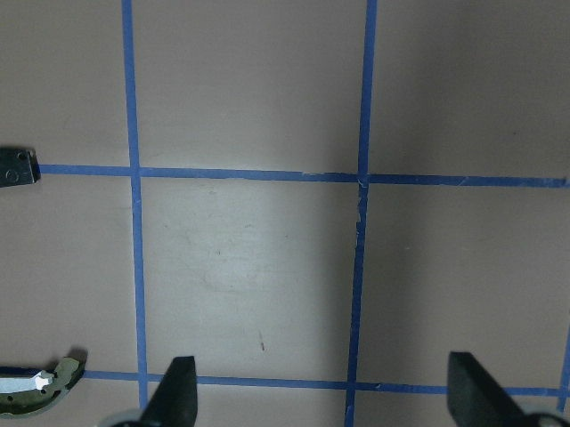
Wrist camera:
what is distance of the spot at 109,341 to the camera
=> About 0.484 m
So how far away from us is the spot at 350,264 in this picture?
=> About 0.456 m
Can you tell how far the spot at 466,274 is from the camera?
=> About 0.455 m
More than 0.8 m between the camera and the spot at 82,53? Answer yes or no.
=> No
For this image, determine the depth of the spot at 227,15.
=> About 0.402 m
